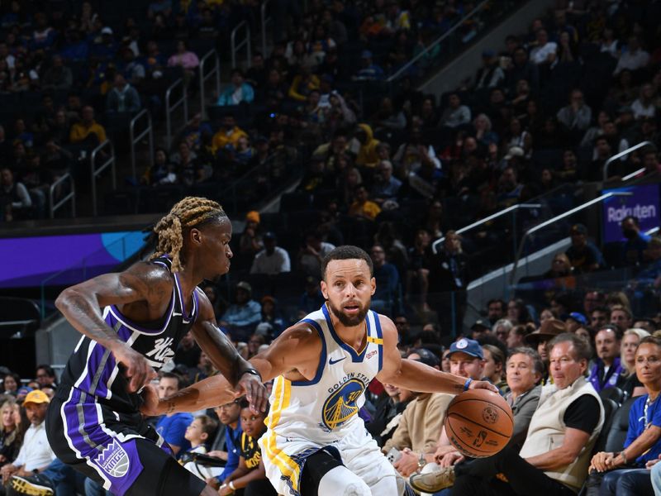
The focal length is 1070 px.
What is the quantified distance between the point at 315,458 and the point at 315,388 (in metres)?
0.37

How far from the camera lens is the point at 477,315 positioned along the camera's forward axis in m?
12.1

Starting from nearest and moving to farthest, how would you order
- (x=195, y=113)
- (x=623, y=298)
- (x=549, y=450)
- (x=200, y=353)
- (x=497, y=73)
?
(x=549, y=450), (x=623, y=298), (x=200, y=353), (x=497, y=73), (x=195, y=113)

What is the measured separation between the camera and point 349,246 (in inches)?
232

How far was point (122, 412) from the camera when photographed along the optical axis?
16.3 ft

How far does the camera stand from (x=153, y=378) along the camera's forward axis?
4.38m

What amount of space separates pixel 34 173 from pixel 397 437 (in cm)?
1178

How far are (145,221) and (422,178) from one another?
4.50 meters

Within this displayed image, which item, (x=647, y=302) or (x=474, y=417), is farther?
(x=647, y=302)

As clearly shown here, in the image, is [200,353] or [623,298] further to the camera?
[200,353]

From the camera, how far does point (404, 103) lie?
1794 centimetres

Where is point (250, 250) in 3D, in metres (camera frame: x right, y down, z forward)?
(-1.10, 0.03, 14.68)

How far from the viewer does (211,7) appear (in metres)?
22.0

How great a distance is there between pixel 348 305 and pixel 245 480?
3.07 metres

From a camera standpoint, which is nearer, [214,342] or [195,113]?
[214,342]

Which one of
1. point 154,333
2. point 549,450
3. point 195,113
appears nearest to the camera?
point 154,333

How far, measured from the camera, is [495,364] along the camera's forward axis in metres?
8.56

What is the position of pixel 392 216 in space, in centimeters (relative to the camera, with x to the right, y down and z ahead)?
(86, -44, 1478)

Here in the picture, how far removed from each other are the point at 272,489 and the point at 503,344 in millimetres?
2543

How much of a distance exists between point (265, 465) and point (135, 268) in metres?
1.61

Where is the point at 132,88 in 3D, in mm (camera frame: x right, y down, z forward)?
(-3651, -2934, 19703)

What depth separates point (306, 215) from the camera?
50.9ft

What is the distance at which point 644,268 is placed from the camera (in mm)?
11266
